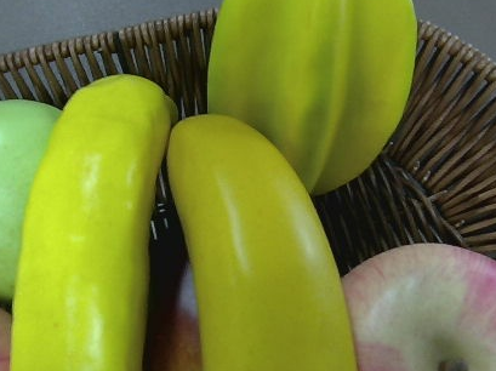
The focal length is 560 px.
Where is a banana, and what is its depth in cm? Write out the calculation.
Location: (278, 349)
Edges: (200, 322), (344, 302)
Span in the image = √((344 − 200)² + (322 − 302)²) = 145 px
Real span ≈ 4.0 cm
Distance = focal length × real span / span in the image = 560 × 4.0 / 145 = 15.4 cm
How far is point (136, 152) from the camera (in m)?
0.170
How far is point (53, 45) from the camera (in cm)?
23.0
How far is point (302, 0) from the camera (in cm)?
17.2
